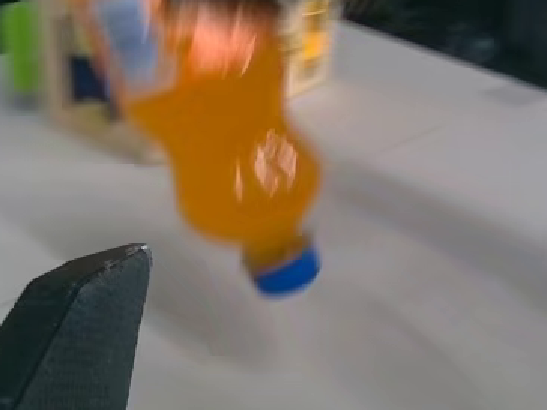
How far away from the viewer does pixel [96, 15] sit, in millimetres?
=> 177 mm
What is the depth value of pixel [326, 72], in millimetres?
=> 622 mm
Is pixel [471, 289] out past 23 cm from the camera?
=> yes
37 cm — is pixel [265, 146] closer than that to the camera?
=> yes
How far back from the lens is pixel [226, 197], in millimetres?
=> 202 mm
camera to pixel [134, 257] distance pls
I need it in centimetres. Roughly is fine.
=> 10 cm
